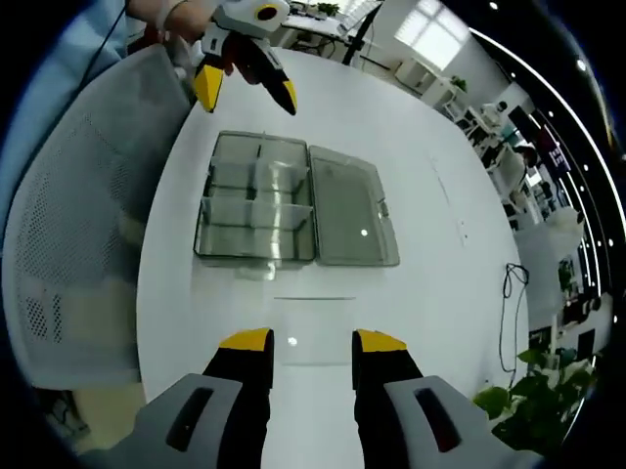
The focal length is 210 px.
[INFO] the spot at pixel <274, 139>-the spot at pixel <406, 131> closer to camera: the spot at pixel <274, 139>
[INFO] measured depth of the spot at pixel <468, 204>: 47.5 centimetres
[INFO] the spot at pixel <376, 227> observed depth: 27.1 centimetres
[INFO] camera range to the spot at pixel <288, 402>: 17.4 centimetres
